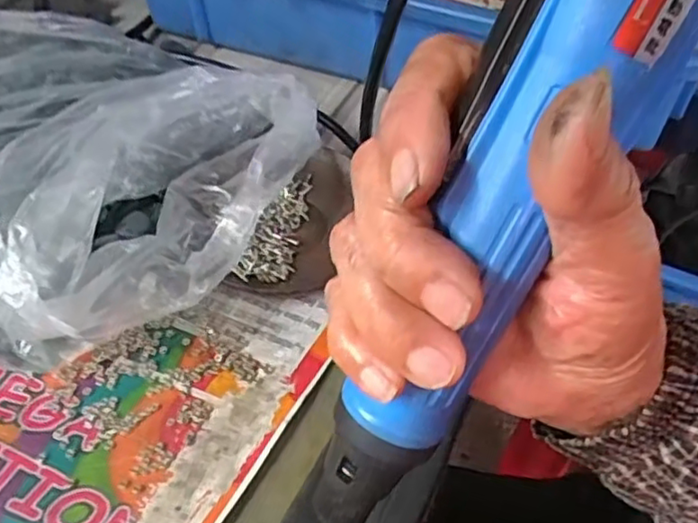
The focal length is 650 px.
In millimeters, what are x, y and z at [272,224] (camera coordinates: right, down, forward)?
(-42, -18, 383)

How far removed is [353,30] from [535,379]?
0.359 metres

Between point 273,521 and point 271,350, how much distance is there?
0.093 metres

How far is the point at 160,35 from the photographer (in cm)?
57.2

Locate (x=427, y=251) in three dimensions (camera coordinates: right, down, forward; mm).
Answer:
(19, -1, 152)

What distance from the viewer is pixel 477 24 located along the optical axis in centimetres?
43.4

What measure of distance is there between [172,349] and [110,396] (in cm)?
3.8

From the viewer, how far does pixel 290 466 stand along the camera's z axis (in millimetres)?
284

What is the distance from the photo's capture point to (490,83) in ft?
0.489

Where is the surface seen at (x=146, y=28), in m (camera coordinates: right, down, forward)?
(-0.159, -0.181, 0.568)

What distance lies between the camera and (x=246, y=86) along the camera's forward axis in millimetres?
432

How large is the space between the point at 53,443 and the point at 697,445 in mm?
272

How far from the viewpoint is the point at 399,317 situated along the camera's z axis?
0.158 metres

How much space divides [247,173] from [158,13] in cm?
24.8

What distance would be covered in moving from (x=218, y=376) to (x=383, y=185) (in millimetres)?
194

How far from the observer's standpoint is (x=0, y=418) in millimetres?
310

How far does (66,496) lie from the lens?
0.912 ft

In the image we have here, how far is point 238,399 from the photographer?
31.1cm
